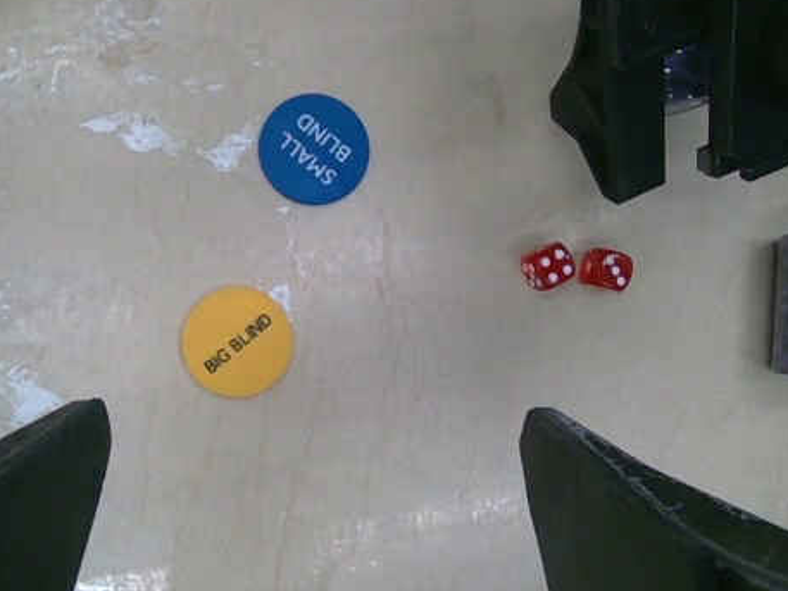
Side to side, the width of the blue disc seen at 312,135 is about 5 cm.
In this image, the depth of the blue disc seen at 312,135 is roughly 33 cm.
Between the red die seen at 547,264 and the blue disc seen at 312,135, the distance is 12 cm.
Looking through the camera, the red die seen at 547,264 is about 33 cm away.
